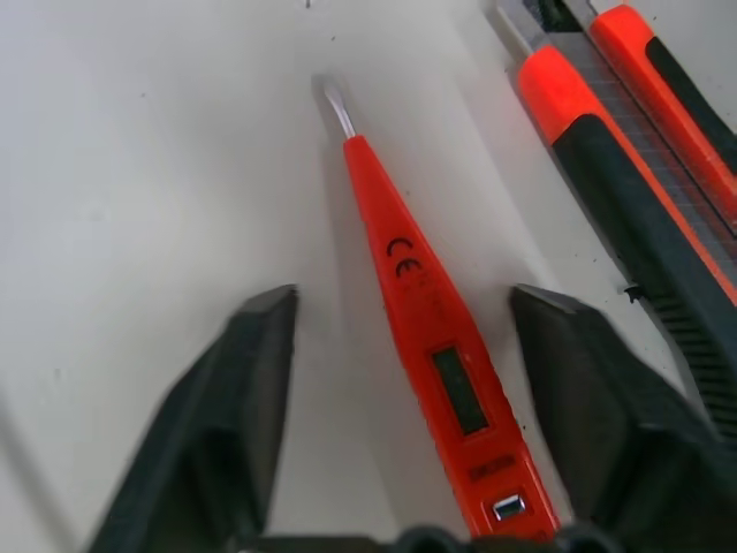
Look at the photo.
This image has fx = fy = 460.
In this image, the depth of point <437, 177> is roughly 0.109 m.
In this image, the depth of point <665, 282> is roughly 0.095 m.
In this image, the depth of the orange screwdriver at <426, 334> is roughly 0.092 m.
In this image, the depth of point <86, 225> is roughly 0.100 m.
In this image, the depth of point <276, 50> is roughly 0.112 m.
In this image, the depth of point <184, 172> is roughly 0.104 m.
